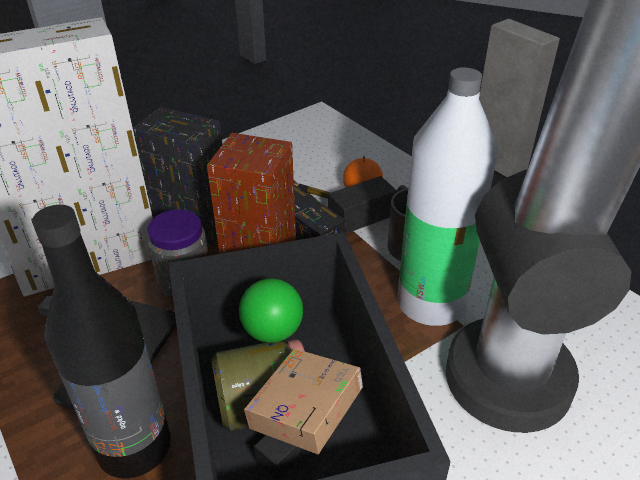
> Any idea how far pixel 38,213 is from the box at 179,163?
357 mm.
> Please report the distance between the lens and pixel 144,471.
635 mm.
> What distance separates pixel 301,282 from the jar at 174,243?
157 mm.
